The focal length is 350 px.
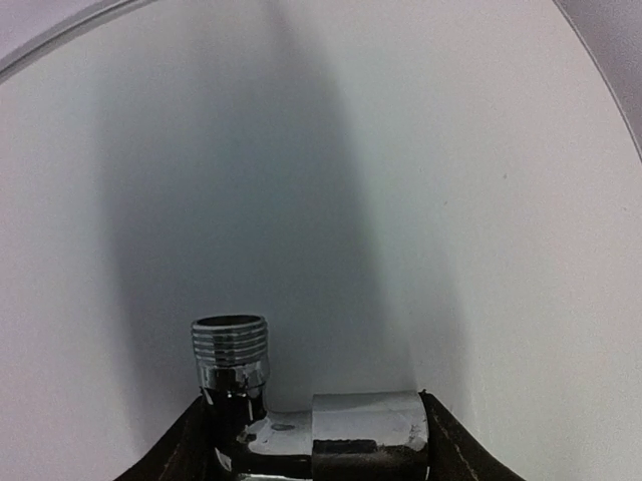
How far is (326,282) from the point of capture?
0.104 m

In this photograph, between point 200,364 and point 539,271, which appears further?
point 539,271

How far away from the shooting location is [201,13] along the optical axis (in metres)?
0.121

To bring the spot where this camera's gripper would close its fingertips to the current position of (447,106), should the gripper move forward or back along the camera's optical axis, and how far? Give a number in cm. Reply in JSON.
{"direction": "forward", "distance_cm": 2.0}

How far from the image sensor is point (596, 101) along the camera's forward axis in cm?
11.8

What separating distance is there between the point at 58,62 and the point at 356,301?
170 mm

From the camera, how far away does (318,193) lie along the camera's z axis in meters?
0.109

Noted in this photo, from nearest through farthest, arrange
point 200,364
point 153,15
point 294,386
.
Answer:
1. point 200,364
2. point 294,386
3. point 153,15

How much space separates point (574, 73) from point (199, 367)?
19.4 centimetres

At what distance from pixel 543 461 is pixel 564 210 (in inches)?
3.87

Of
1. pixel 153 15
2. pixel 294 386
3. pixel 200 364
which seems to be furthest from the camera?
pixel 153 15

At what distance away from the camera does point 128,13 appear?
123mm

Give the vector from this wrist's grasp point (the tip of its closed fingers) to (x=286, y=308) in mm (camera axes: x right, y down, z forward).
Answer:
(-11, -31, 9)

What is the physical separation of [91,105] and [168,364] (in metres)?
0.105

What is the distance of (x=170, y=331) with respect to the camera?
101mm

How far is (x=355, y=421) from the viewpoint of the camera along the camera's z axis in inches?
2.94

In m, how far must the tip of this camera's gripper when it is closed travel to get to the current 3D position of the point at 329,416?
0.020

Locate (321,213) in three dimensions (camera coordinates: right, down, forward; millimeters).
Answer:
(2, -8, 107)

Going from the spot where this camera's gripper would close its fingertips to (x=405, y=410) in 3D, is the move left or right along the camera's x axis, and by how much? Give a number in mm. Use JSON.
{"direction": "right", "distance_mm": 21}

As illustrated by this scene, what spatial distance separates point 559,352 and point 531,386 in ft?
0.056

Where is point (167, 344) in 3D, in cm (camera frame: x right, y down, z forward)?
(-4.7, 3.3, 10.0)

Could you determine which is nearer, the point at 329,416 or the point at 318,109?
the point at 329,416

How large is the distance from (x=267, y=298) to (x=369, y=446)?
5.3 cm

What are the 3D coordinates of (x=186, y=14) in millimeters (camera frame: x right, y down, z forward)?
(-55, -98, 121)

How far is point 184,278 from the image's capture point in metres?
0.104

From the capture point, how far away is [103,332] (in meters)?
0.100

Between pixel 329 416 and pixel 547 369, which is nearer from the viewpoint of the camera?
pixel 329 416
